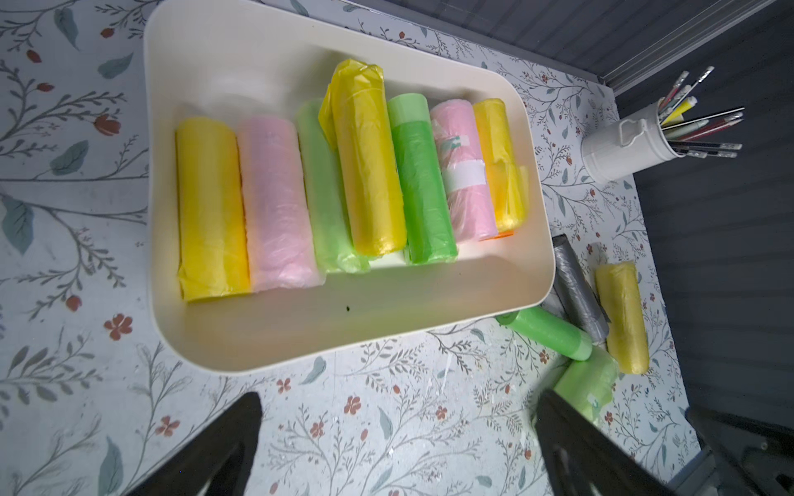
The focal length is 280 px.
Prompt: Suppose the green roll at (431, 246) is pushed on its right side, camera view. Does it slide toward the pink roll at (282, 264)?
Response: Yes

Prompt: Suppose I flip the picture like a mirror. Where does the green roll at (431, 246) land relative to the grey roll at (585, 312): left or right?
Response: Right

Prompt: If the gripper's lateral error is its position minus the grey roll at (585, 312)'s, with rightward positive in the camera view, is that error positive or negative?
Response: Negative

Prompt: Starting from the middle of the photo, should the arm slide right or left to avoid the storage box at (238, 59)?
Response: Right

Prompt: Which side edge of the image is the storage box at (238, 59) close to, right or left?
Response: Left

